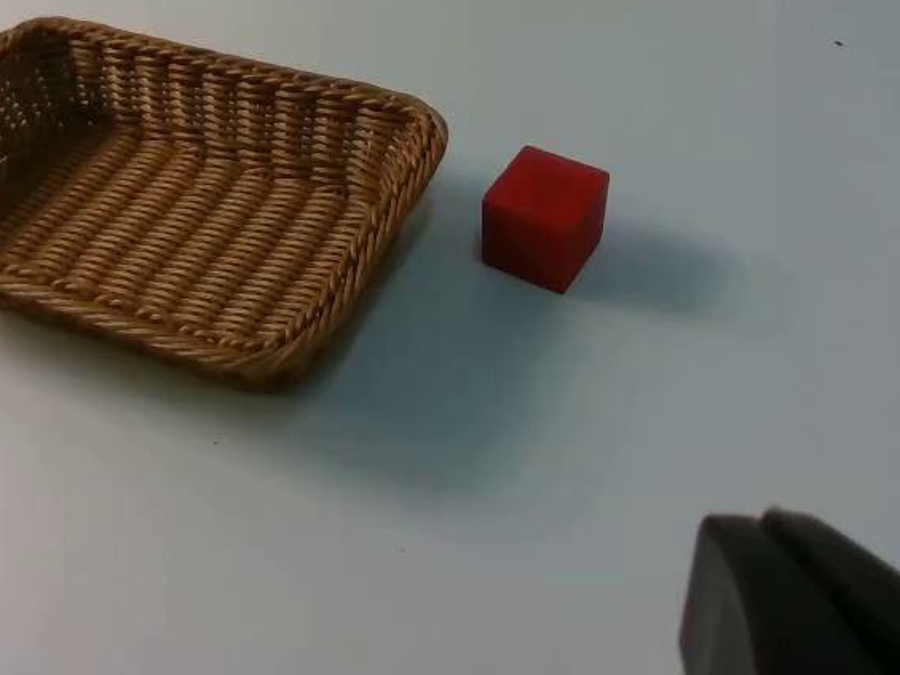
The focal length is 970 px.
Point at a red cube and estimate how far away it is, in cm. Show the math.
Position in the image: (543, 217)
Edge pixels: (522, 278), (562, 157)
Size in the image = sqrt((562 - 522)^2 + (278 - 157)^2) = 127 px
Physical size ≈ 6.6 cm
Distance = focal length * physical size / size in the image = 970 * 6.6 / 127 = 50.4 cm
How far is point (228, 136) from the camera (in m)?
0.59
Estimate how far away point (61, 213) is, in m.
0.57
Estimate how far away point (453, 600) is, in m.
0.41
